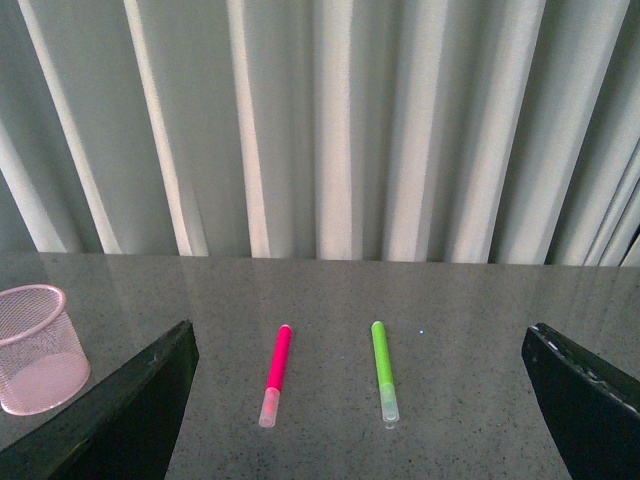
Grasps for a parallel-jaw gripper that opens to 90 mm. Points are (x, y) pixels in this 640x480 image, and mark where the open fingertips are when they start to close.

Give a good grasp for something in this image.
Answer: [[262, 370], [294, 371]]

